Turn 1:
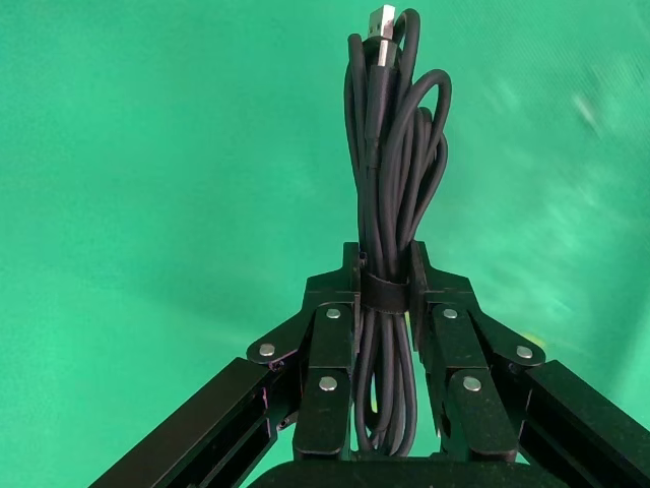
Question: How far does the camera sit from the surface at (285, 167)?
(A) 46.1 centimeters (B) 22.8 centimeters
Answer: (B) 22.8 centimeters

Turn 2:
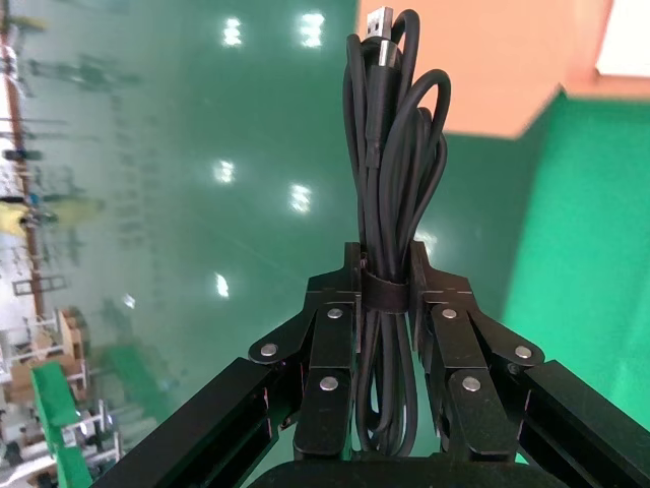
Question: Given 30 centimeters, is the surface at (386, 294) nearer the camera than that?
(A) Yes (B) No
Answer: (A) Yes

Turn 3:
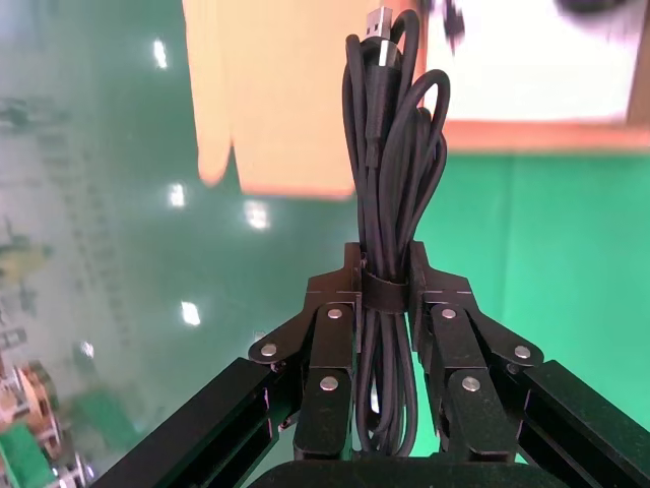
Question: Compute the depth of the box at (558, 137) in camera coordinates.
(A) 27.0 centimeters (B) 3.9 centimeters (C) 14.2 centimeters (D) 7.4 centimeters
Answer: (A) 27.0 centimeters

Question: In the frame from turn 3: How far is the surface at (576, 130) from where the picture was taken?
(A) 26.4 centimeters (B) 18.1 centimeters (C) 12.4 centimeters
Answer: (A) 26.4 centimeters

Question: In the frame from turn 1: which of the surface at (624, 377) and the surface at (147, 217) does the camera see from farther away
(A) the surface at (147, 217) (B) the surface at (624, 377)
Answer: (A) the surface at (147, 217)

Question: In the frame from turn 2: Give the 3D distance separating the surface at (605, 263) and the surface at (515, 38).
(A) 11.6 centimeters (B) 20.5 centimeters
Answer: (B) 20.5 centimeters

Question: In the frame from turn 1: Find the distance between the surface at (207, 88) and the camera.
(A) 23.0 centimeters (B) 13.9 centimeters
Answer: (A) 23.0 centimeters

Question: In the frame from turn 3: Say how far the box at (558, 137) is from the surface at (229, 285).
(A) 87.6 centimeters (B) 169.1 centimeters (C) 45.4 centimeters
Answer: (C) 45.4 centimeters

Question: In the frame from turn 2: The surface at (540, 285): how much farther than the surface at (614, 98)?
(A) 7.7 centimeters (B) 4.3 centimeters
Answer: (A) 7.7 centimeters

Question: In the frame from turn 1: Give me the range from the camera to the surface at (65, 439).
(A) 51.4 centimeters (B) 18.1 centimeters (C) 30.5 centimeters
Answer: (C) 30.5 centimeters

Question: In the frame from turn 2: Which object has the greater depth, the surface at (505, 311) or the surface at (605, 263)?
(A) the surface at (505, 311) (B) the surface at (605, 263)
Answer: (A) the surface at (505, 311)

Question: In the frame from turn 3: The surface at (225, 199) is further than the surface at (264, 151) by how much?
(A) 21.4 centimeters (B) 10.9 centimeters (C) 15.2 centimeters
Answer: (C) 15.2 centimeters

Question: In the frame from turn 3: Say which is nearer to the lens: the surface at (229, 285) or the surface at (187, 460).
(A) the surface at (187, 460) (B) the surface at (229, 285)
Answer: (A) the surface at (187, 460)

